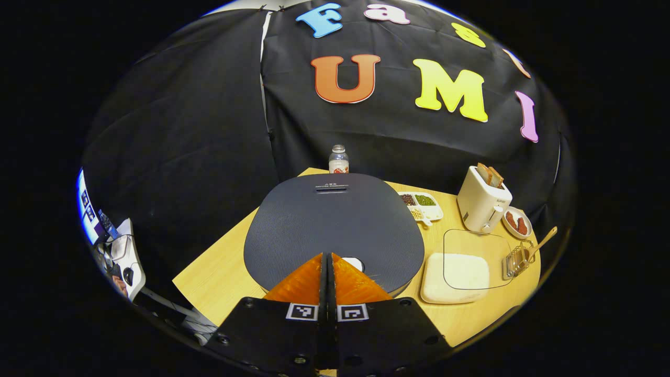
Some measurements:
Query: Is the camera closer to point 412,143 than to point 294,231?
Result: no
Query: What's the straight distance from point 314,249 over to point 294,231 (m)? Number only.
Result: 0.031
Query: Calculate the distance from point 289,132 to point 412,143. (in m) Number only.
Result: 0.583
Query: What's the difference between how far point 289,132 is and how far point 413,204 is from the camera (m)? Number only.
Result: 0.329
